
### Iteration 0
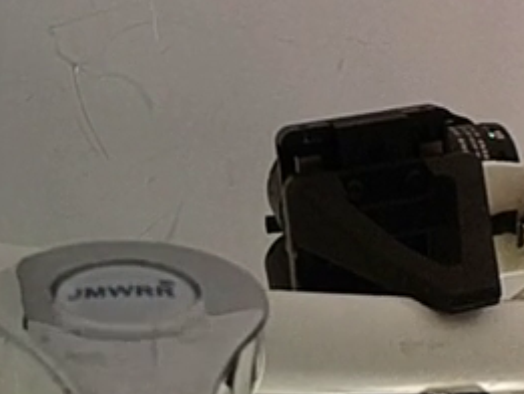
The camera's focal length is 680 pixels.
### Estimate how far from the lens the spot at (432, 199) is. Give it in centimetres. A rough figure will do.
about 21 cm

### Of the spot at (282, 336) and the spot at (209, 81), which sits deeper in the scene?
the spot at (209, 81)


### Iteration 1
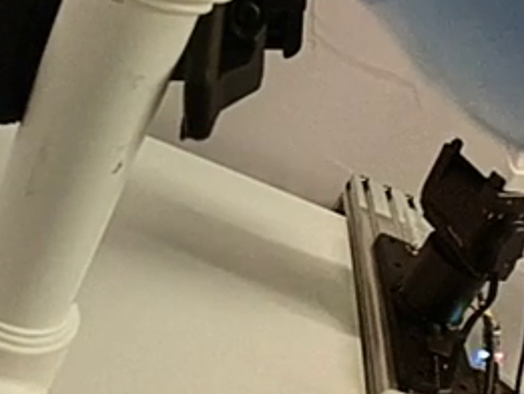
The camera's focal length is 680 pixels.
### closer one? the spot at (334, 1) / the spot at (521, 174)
the spot at (521, 174)

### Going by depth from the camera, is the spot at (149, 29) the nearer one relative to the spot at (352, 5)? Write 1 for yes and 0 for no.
1


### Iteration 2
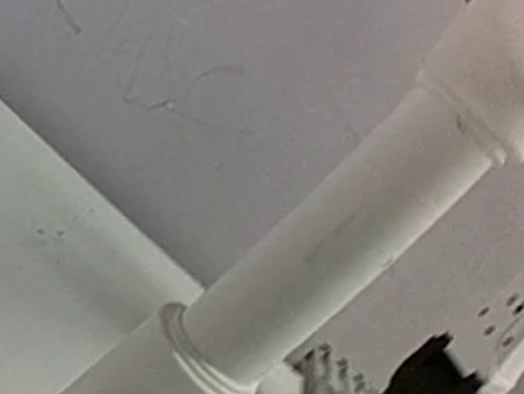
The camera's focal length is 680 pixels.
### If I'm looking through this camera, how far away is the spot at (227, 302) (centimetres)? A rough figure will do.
about 15 cm

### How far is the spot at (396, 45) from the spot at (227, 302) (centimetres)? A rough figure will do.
about 57 cm

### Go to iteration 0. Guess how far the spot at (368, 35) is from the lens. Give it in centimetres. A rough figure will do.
about 69 cm


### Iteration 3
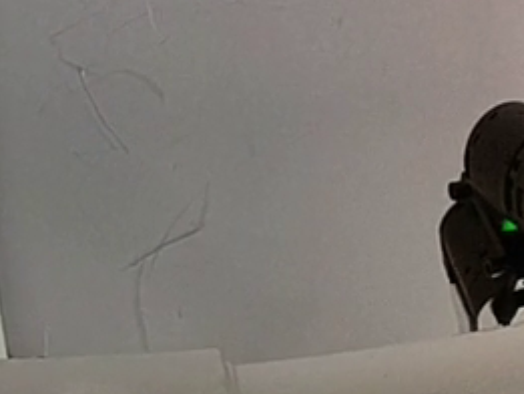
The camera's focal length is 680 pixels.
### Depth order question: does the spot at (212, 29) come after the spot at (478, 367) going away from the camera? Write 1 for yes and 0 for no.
1

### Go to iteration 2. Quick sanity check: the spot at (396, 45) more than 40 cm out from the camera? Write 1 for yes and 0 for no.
1

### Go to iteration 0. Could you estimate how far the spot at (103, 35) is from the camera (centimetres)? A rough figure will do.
about 63 cm

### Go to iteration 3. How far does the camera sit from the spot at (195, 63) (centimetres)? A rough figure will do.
about 67 cm

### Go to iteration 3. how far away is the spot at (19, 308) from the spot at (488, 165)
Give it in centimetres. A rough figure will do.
about 53 cm

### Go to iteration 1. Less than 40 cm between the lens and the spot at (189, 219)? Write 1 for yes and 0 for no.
0

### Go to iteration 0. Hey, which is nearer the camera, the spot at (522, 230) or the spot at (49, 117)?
the spot at (522, 230)

